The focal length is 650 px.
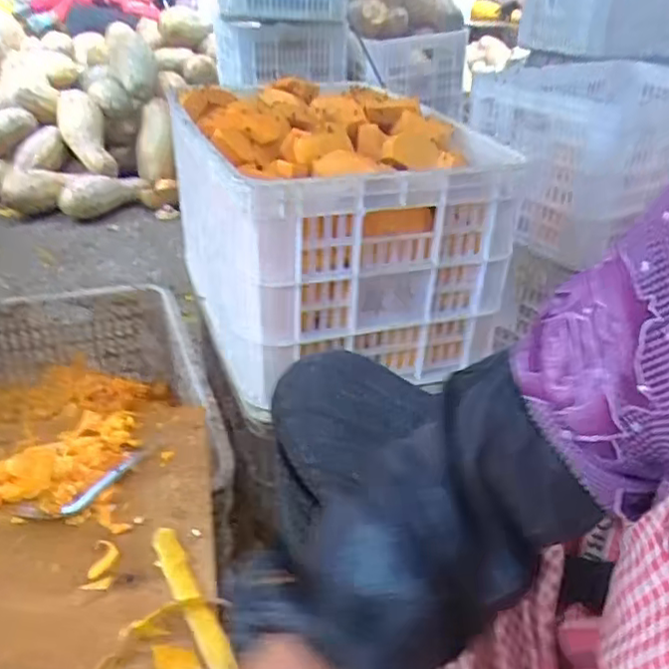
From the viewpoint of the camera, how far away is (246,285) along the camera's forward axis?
0.712 metres

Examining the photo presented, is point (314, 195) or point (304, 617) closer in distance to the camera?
point (304, 617)

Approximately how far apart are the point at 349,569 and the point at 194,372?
59.1cm

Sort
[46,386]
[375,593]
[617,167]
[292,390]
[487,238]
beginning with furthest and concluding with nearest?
[617,167]
[46,386]
[487,238]
[292,390]
[375,593]

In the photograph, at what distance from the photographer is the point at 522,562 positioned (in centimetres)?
31.1

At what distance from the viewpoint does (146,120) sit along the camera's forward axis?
2064 mm

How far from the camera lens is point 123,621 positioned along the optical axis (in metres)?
0.515

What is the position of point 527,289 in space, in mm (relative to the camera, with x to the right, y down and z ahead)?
(386, -91, 1296)

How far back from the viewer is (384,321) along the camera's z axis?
0.762 meters

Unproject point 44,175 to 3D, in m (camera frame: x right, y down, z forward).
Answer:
(-0.834, -0.456, 1.857)

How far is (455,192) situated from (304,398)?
0.364 m

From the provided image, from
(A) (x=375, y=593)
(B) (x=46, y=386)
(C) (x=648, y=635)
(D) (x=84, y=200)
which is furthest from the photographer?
(D) (x=84, y=200)

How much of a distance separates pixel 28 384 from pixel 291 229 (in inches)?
23.71

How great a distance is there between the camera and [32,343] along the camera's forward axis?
1.063 meters

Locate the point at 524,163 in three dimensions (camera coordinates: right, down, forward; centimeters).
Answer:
(32.8, -29.5, 111.6)

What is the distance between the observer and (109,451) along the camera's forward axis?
2.197 feet

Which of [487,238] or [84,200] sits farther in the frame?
[84,200]

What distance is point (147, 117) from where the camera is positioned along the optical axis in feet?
6.780

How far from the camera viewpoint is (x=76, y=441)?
67.7 centimetres

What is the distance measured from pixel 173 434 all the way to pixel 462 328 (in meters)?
0.373

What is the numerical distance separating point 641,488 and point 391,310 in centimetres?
49.6

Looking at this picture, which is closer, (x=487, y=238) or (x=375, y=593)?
(x=375, y=593)

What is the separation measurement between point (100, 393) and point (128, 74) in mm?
1676
